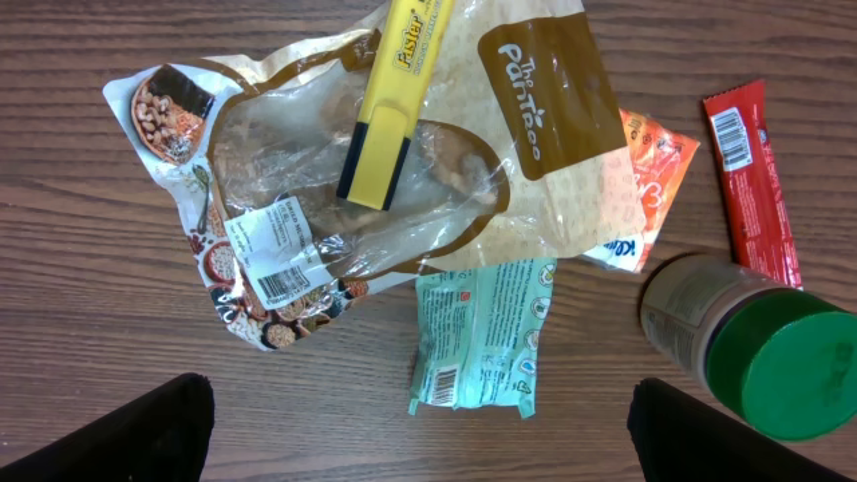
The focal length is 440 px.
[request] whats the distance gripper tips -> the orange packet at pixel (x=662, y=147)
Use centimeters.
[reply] I estimate 18.8 cm.
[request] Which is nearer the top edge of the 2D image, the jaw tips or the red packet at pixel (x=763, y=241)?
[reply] The red packet at pixel (x=763, y=241) is nearer the top of the 2D image than the jaw tips.
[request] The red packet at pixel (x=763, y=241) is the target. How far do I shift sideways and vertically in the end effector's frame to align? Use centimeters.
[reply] You'd move 19.5 cm right and 3.3 cm down.
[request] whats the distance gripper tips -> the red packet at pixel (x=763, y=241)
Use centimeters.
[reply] I estimate 25.1 cm.
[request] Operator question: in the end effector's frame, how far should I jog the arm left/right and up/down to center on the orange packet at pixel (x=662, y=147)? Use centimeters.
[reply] Move 11.8 cm right and 2.3 cm up.
